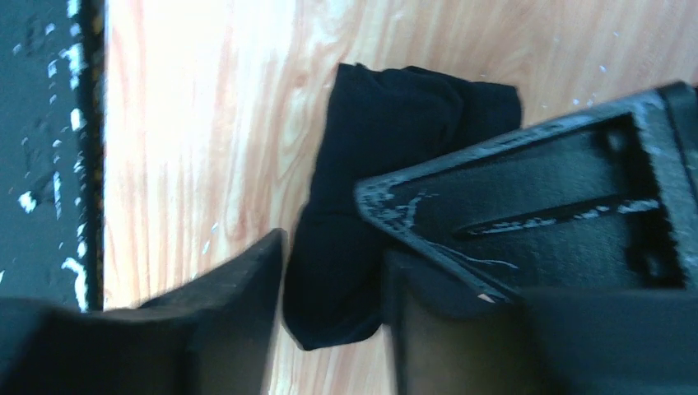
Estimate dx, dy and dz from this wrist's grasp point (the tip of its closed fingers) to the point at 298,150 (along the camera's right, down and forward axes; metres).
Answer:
(-0.015, -0.038, 0.006)

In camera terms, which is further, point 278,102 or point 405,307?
point 278,102

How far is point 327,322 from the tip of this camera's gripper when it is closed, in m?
0.03

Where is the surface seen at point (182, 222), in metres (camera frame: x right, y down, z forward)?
(-0.074, 0.012, 0.159)

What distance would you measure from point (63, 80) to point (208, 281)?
108 millimetres

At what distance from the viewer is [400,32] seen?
14.5 centimetres

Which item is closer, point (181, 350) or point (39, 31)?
point (181, 350)

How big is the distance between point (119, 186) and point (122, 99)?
37 millimetres

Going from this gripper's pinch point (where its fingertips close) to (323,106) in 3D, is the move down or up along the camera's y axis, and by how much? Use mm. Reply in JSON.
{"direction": "up", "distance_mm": 56}

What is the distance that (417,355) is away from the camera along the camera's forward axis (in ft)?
0.24

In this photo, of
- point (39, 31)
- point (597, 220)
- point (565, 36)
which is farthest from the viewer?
point (565, 36)

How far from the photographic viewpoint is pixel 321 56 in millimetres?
144

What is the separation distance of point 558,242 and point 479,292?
0.03 metres

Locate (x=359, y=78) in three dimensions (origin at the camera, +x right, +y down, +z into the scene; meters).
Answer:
(0.005, -0.044, 0.132)

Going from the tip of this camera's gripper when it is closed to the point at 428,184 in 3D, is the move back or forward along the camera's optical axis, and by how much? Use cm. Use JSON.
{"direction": "back", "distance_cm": 4.4}

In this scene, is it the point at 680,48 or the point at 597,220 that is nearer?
the point at 597,220

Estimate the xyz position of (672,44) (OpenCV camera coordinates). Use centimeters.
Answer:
(15.2, -7.0, 16.3)

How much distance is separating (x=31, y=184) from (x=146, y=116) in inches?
2.25

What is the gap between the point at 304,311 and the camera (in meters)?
0.14

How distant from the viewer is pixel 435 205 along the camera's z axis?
105mm

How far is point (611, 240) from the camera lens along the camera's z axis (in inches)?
3.35

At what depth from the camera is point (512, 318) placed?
3.9 centimetres

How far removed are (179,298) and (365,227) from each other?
0.229ft

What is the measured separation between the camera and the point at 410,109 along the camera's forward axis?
5.08 inches

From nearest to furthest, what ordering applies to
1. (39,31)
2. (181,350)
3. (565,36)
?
(181,350), (39,31), (565,36)

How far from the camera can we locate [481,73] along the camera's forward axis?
15.5 centimetres
